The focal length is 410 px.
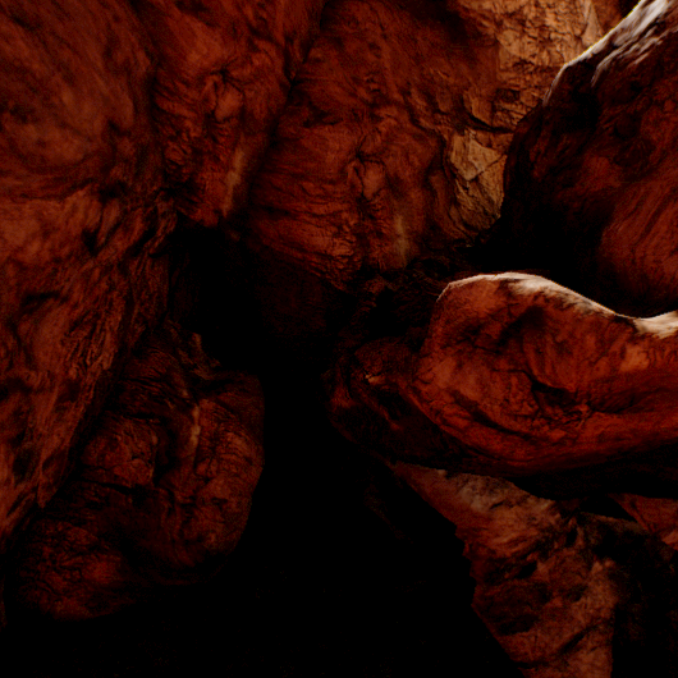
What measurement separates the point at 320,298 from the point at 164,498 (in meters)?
7.92

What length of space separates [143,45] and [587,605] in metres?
19.2

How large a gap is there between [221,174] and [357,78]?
209 inches

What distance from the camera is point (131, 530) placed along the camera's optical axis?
38.7 feet

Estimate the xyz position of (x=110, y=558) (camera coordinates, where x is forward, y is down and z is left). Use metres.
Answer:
(11.31, 5.90, 6.15)

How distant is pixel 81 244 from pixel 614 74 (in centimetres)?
1158

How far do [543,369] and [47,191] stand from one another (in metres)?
10.2

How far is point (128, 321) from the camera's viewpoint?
1260 centimetres

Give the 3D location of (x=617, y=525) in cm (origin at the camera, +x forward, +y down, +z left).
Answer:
(1394, 631, -948)

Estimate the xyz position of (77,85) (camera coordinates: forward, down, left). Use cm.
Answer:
(895, -559, 574)

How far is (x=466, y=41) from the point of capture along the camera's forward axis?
13.4 m

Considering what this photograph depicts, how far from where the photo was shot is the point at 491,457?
321 inches

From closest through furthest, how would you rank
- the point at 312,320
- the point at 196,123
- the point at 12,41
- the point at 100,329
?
1. the point at 12,41
2. the point at 100,329
3. the point at 196,123
4. the point at 312,320

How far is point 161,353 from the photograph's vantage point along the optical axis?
14.0m

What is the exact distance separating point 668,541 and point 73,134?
17.2m

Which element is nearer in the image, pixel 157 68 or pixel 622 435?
pixel 622 435

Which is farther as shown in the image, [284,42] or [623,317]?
[284,42]

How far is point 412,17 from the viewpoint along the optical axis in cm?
1286

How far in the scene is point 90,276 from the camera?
10.4 meters

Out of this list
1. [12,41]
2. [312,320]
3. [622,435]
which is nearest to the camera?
[622,435]

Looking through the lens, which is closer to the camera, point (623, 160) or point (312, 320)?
point (623, 160)

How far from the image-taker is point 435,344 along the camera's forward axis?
742cm

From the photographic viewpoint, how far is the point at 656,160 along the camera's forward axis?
20.5ft
